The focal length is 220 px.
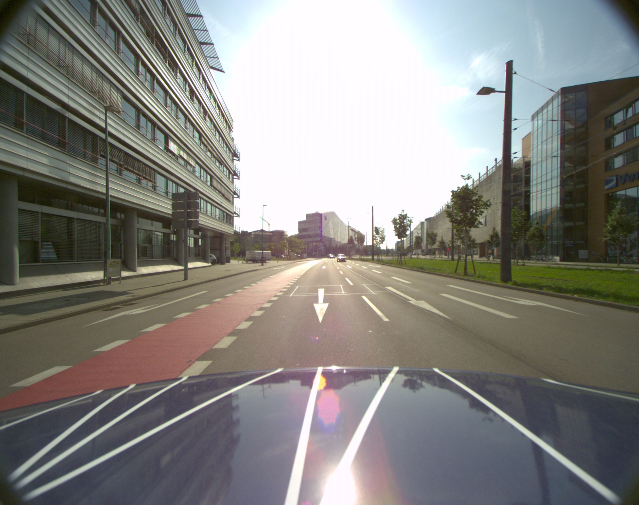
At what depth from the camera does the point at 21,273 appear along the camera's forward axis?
8.67 meters

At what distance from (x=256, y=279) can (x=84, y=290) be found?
8.07 metres

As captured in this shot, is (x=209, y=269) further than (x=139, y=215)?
Yes

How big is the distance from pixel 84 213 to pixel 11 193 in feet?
12.4

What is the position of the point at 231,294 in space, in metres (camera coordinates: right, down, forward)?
(-3.91, 1.73, 9.80)

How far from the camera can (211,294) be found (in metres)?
9.84

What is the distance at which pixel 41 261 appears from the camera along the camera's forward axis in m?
9.50

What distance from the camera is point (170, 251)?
19451mm

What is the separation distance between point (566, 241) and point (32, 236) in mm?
60939

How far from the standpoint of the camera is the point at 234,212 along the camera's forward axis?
36031mm

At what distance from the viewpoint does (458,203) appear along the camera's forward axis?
1340 centimetres

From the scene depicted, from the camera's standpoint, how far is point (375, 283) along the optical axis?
1199 centimetres

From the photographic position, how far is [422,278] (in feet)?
44.3

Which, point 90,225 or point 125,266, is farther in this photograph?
point 125,266

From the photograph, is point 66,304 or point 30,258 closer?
point 66,304

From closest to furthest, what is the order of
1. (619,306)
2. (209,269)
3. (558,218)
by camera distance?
(619,306)
(209,269)
(558,218)

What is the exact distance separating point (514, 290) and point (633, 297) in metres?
4.03

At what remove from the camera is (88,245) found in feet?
38.7

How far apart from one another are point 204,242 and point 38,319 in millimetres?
20581

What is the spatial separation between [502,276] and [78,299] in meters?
17.0

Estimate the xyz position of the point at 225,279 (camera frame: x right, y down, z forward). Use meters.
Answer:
(-6.59, 1.72, 15.50)

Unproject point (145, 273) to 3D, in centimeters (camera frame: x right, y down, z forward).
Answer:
(-1160, 119, 1483)

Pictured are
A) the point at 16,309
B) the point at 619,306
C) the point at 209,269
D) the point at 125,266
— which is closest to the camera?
the point at 619,306
